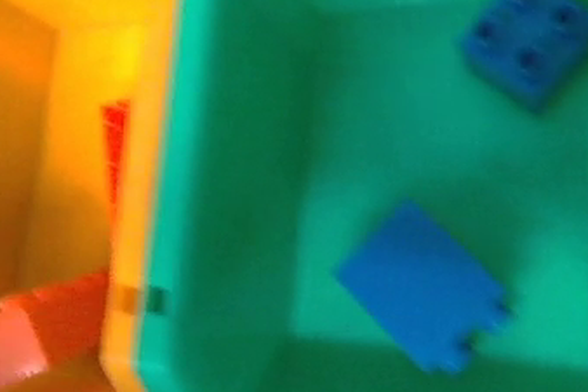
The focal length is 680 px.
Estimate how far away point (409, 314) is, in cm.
18.9
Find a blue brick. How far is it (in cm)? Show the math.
Position in the image: (413, 277)
Edge pixels: (370, 235), (470, 336)
Apparent size = sqrt((470 - 370)^2 + (336 - 235)^2) = 142 px
Actual size ≈ 3.9 cm
Depth = focal length * actual size / apparent size = 680 * 3.9 / 142 = 18.7 cm
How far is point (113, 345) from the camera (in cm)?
16.9
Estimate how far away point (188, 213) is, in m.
0.17
